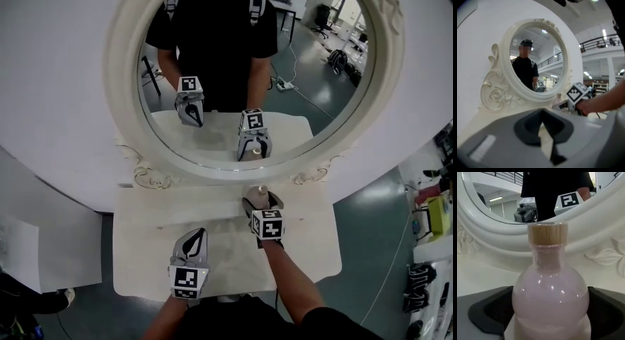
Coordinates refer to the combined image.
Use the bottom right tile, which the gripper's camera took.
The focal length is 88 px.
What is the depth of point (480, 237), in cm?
14.1
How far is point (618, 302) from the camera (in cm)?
4.6
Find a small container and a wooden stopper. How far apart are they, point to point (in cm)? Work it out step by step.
Small container: pixel (550, 298), depth ~ 5.3 cm
Wooden stopper: pixel (546, 234), depth ~ 5.5 cm
Difference in the image plane ~ 4.2 cm
Depth difference = 5.5 - 5.3 = 0.2 cm
Total distance = sqrt(difference in the image plane**2 + depth difference**2) = sqrt(4.2**2 + 0.2**2) = 4.2 cm
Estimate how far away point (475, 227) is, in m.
0.138
